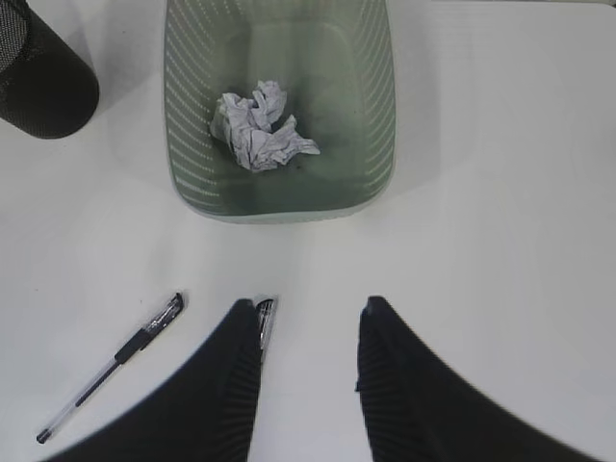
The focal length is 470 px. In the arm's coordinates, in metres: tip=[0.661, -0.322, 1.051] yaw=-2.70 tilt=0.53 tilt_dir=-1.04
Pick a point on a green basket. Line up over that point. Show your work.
Green basket: pixel (323, 48)
Where the gripper would land: (317, 275)
Offset right in the image ≈ 0.008 m
Offset up in the image ≈ 0.197 m
Image right, in the arm's axes = (cos(yaw), sin(yaw)) = (cos(-2.70), sin(-2.70)) = (-0.904, -0.427)
Image up, in the arm's axes = (-sin(yaw), cos(yaw)) = (0.427, -0.904)
Move = offset right * image right + offset up * image up = 0.008 * (-0.904, -0.427) + 0.197 * (0.427, -0.904) = (0.077, -0.182) m
Goal = tip + move = (0.661, -0.322) + (0.077, -0.182) = (0.738, -0.504) m
Distance to move = sqrt(0.077^2 + (-0.182)^2) = 0.198 m
Lined up before moving (within 0.02 m)? 0.198 >= 0.02, so no
